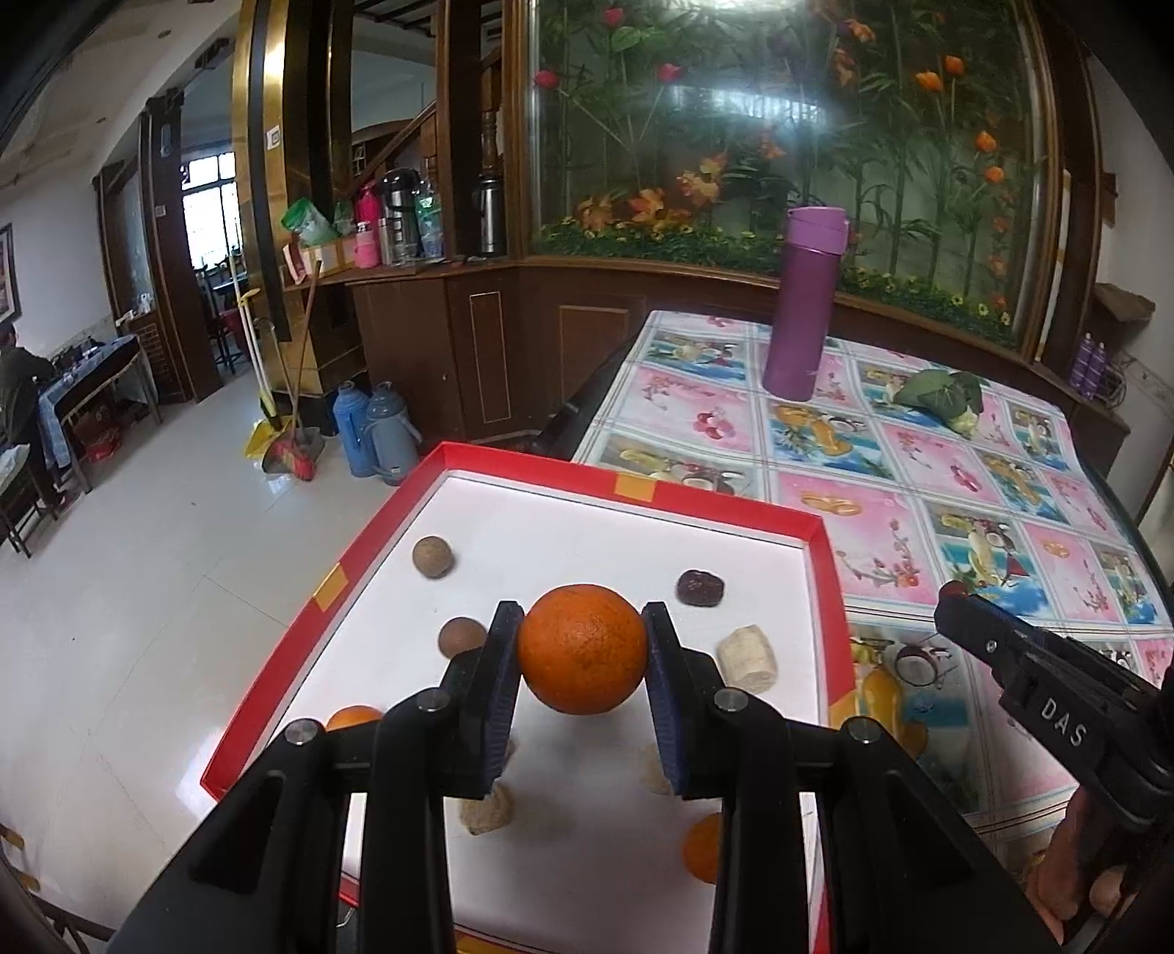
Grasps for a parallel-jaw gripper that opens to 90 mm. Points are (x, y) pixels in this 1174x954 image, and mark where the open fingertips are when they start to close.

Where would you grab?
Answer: [[655, 588], [739, 597]]

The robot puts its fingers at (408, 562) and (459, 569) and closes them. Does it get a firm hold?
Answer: Yes

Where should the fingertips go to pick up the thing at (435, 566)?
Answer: [[398, 575], [470, 557]]

